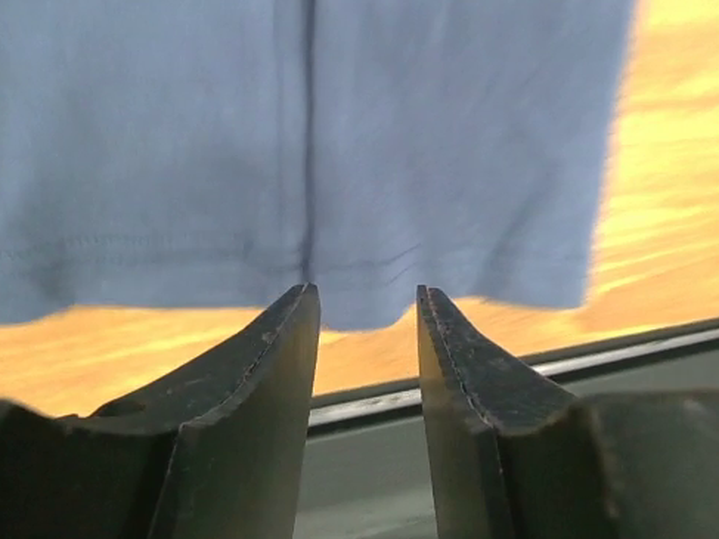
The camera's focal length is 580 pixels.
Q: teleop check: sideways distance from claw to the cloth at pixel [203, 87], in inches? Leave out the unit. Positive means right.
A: -2.1
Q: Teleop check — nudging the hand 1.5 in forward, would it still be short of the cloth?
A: yep
